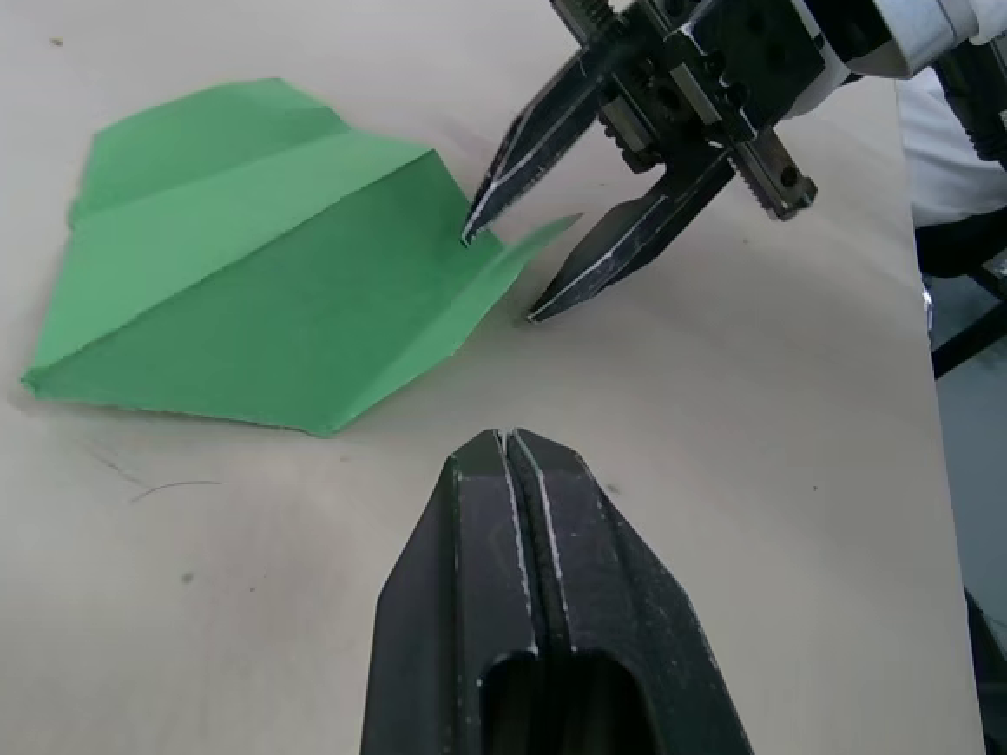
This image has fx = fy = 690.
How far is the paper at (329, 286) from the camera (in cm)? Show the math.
Real size ≈ 11.7 cm
Endpoints: (71, 213), (473, 327)
Size in pixels = √((473 - 71)² + (327 - 213)²) = 418 px
Distance from the camera = focal length × real size / size in pixels = 690 × 11.7 / 418 = 19.3 cm
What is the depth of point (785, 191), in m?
0.192
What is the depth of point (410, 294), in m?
0.200
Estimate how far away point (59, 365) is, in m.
0.157
